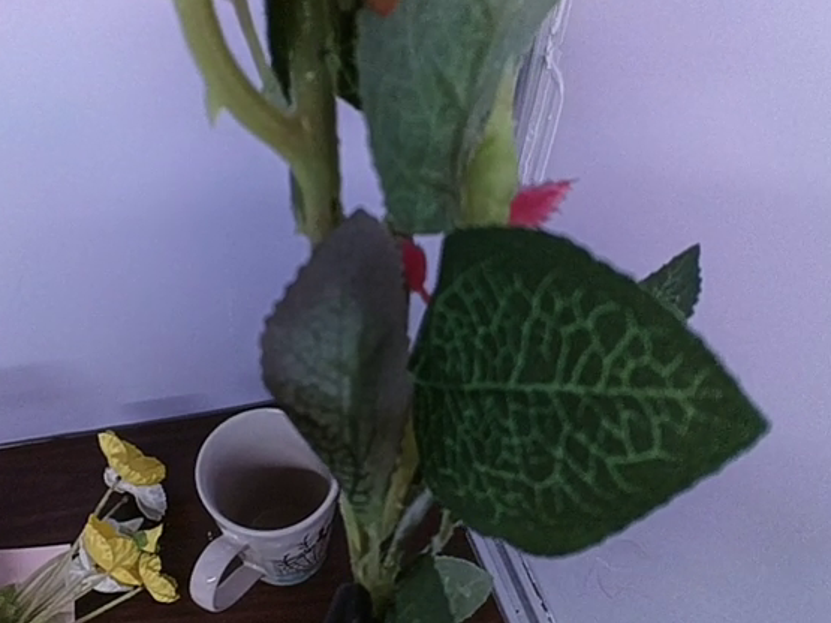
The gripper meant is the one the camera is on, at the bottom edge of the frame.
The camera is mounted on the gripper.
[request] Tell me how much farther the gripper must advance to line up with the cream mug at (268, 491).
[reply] Around 23.3 centimeters forward.
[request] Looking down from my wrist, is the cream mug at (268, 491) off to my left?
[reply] yes
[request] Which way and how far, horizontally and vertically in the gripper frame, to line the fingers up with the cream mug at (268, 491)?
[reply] The gripper should go 8.3 centimeters left and 17.5 centimeters down.
